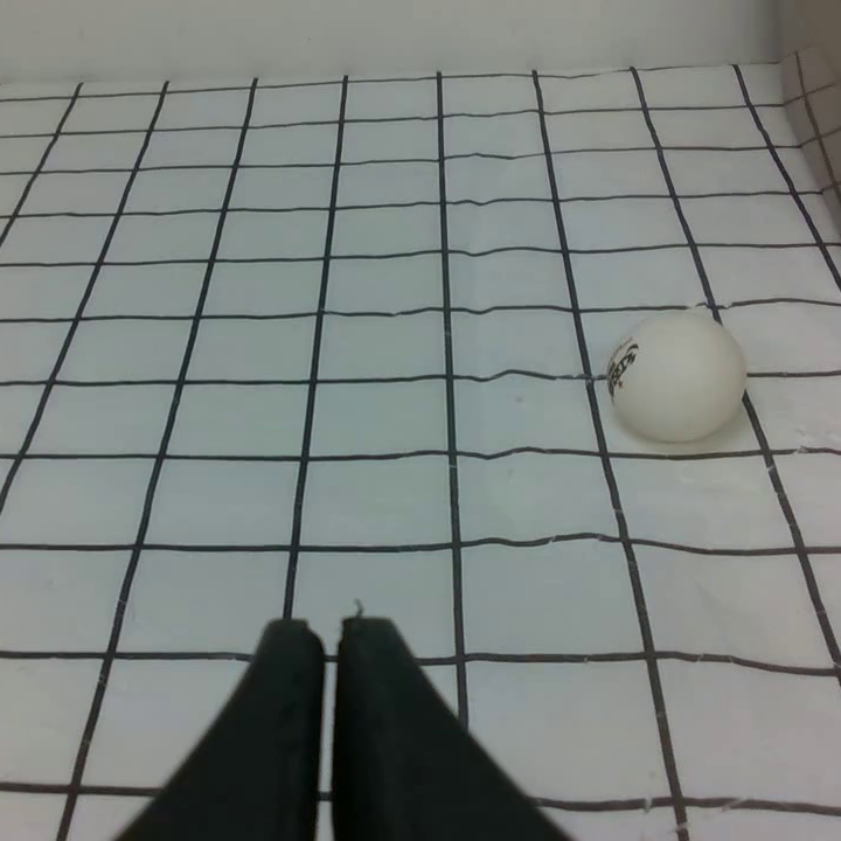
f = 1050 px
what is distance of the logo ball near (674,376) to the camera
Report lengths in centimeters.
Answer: approximately 31.3 cm
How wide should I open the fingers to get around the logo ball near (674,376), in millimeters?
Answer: approximately 40 mm
